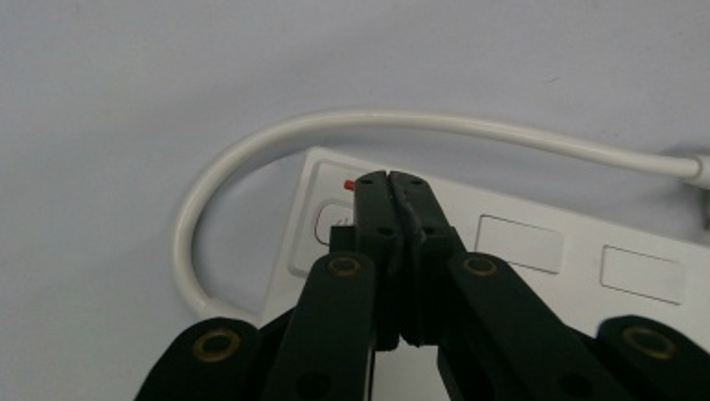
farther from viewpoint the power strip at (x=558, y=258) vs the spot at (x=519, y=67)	spot at (x=519, y=67)
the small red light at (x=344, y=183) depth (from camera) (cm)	13.0
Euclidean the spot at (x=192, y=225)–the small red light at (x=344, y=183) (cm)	5.8
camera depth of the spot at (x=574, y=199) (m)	0.164
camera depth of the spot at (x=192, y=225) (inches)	5.6
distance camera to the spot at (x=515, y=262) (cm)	13.0
